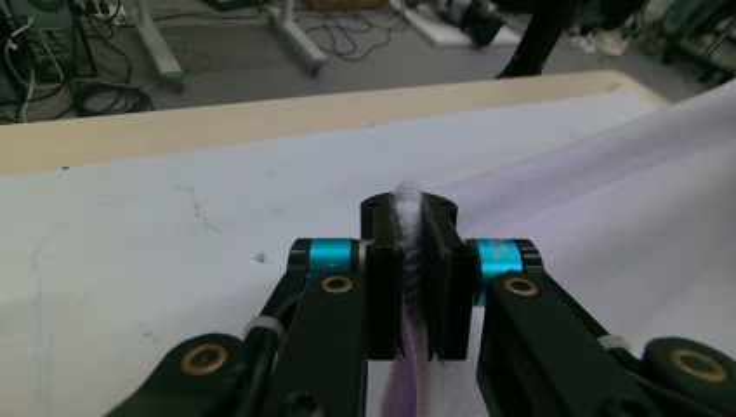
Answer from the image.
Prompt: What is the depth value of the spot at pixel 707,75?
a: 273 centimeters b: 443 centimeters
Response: a

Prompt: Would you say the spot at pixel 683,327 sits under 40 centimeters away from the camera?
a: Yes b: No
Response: a

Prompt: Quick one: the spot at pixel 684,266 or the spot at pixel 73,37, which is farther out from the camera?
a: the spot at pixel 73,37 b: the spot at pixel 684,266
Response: a

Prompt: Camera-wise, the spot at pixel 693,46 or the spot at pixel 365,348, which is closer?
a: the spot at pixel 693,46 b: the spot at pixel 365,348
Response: b

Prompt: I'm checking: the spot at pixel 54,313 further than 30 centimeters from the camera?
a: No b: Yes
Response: a

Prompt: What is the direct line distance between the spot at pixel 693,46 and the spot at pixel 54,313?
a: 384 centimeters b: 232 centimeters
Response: a

